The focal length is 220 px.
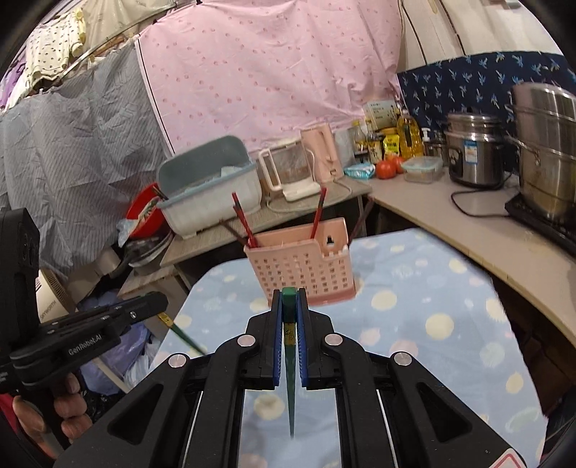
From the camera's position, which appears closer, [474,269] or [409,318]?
[409,318]

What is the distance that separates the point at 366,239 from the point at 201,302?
47.4 cm

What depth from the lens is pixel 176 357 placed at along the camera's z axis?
6.6 cm

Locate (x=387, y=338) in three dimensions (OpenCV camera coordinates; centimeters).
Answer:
(15.7, 15.4, 30.9)

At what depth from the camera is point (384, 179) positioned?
846mm

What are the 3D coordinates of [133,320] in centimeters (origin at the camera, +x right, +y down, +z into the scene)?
(-11.6, 5.8, 12.9)

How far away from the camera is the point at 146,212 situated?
816mm

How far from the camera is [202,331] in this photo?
17.34 inches

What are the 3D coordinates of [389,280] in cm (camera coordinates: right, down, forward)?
(20.4, 7.9, 41.9)

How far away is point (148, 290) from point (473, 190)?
1.29 meters

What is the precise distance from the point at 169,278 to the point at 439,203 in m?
0.98

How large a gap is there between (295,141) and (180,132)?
53.6 centimetres

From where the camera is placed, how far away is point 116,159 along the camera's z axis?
0.78m

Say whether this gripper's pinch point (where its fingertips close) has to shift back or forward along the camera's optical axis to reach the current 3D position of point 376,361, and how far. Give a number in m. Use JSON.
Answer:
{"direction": "back", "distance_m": 0.059}

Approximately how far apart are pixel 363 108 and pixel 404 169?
1.808 feet

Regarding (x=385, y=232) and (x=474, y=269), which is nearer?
(x=474, y=269)

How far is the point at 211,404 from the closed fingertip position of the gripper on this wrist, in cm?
8.5

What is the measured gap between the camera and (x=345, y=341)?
7.6cm

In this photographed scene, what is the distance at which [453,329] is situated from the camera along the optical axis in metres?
0.27

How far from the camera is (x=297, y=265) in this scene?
0.39 meters

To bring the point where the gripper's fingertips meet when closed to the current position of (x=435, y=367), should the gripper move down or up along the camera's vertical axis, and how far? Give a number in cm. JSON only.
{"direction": "down", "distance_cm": 14.3}

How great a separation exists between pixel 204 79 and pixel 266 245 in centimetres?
85.6

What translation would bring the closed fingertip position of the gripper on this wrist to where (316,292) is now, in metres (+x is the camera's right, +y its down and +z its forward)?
(0.051, 0.060, 0.290)

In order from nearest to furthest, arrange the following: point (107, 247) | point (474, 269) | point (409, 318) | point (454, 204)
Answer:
1. point (409, 318)
2. point (474, 269)
3. point (454, 204)
4. point (107, 247)

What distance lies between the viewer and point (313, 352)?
75mm

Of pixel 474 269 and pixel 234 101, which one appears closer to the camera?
pixel 474 269

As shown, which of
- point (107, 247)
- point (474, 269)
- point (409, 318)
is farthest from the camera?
point (107, 247)
